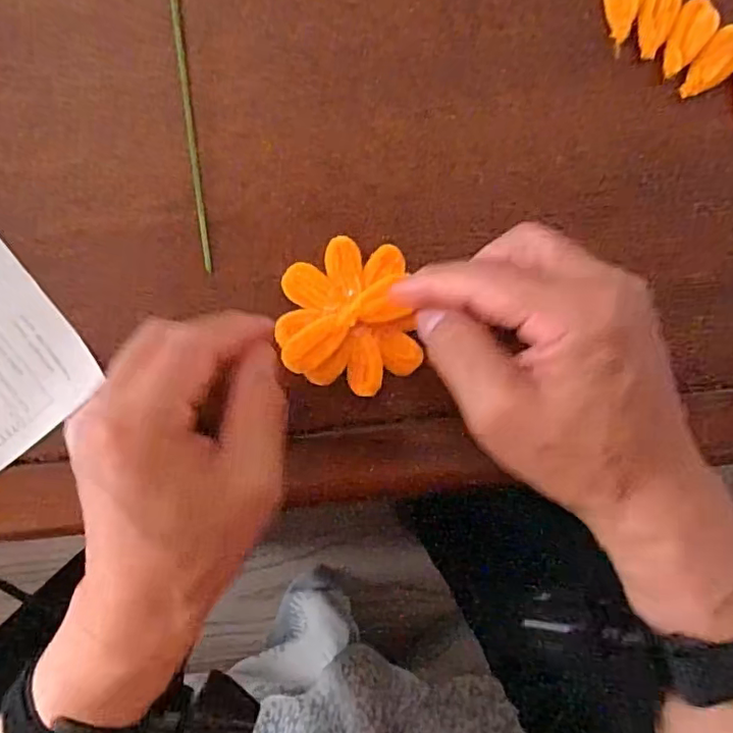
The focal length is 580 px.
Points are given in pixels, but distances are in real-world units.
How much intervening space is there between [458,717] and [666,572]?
0.408 m

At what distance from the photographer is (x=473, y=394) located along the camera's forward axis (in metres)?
0.239

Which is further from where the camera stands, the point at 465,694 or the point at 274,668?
the point at 274,668

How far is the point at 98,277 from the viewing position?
0.301m

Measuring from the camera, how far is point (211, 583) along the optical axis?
22.3 cm

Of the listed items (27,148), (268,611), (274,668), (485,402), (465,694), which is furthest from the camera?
(268,611)

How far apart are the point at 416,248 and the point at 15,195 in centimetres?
21.4

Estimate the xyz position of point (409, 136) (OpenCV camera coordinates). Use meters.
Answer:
(0.021, -0.119, 0.316)

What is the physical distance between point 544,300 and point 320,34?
0.637 ft

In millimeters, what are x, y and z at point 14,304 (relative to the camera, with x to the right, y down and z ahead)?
(-188, -33, 297)

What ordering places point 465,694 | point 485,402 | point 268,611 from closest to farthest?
point 485,402 < point 465,694 < point 268,611

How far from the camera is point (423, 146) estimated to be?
0.317 meters

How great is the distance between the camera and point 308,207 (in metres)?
0.314

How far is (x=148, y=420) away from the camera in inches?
7.92

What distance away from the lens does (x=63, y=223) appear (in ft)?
0.987

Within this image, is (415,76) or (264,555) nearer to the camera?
(415,76)

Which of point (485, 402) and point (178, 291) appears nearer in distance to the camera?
point (485, 402)

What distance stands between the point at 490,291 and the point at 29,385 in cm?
24.2

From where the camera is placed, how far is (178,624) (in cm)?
22.3

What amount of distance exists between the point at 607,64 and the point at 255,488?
281 mm

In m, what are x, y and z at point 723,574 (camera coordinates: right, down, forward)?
(0.137, 0.081, 0.229)

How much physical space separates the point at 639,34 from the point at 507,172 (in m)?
0.095

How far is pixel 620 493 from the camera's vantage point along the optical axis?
0.232 metres
